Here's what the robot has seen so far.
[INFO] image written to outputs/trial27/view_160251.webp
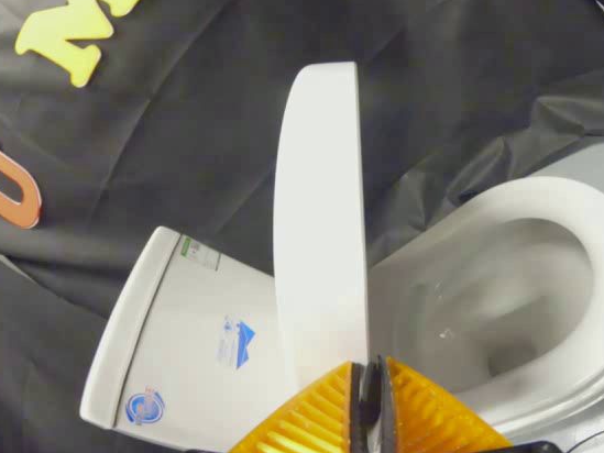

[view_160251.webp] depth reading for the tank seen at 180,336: 43.1 cm
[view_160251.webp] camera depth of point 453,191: 110.8 cm
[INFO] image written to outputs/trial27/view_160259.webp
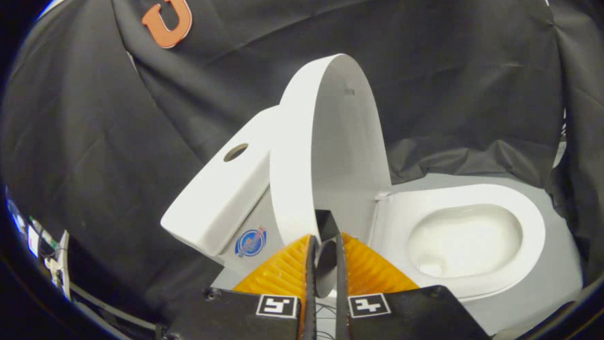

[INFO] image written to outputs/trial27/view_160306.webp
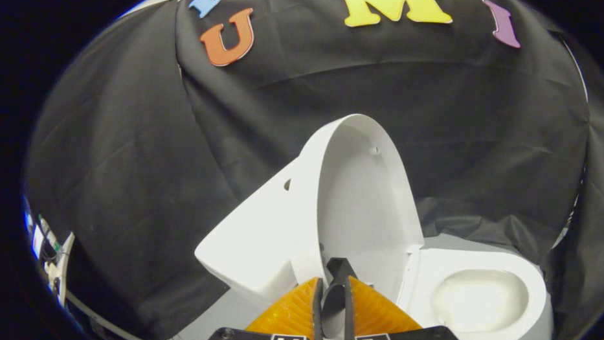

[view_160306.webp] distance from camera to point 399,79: 68.0 cm
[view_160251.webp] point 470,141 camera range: 98.1 cm
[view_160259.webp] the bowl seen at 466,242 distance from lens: 42.4 cm
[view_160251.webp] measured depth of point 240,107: 88.0 cm
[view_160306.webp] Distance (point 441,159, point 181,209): 134.4 cm
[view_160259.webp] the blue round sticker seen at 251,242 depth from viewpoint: 26.4 cm
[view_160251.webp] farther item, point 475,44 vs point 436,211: point 436,211
